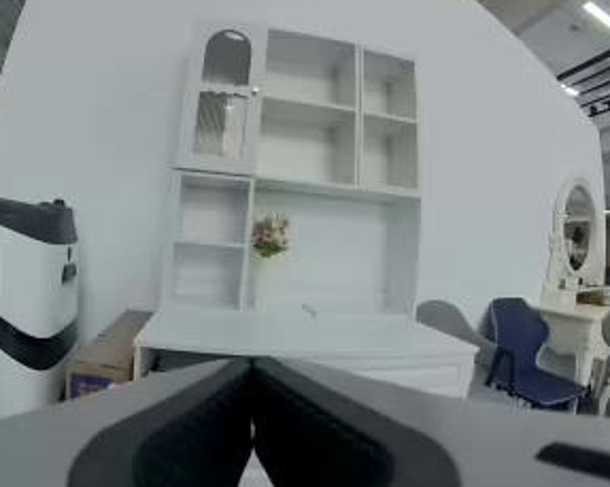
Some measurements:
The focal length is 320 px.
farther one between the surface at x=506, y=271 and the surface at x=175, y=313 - the surface at x=506, y=271
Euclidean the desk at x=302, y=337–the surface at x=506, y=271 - 1.5 m
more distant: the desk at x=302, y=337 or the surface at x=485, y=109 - the surface at x=485, y=109
